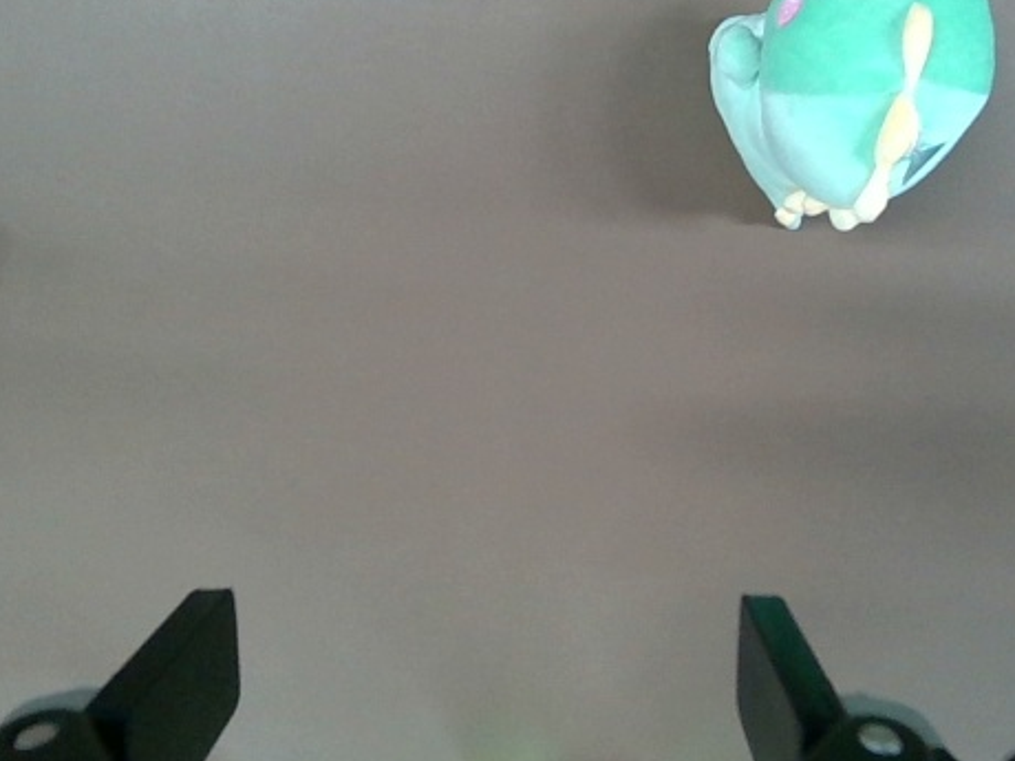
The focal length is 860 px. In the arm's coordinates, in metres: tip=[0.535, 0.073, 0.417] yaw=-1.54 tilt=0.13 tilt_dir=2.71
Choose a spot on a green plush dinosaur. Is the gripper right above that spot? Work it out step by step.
Green plush dinosaur: at (863, 69)
Where the gripper would land: (566, 248)
Error right in the picture ≈ 0.135 m
Error up in the picture ≈ 0.108 m
Picture right, in the arm's axes = (cos(yaw), sin(yaw)) = (cos(-1.54), sin(-1.54)) = (0.031, -1.000)
Picture up, in the arm's axes = (-sin(yaw), cos(yaw)) = (1.000, 0.031)
Move = error right × picture right + error up × picture up = 0.135 × (0.031, -1.000) + 0.108 × (1.000, 0.031) = (0.112, -0.132) m
Target = tip + move = (0.535, 0.073) + (0.112, -0.132) = (0.647, -0.059) m
Length of the move = √(0.112² + (-0.132)²) = 0.173 m
Lined up (within 0.02 m)? 0.173 ≥ 0.02, so no
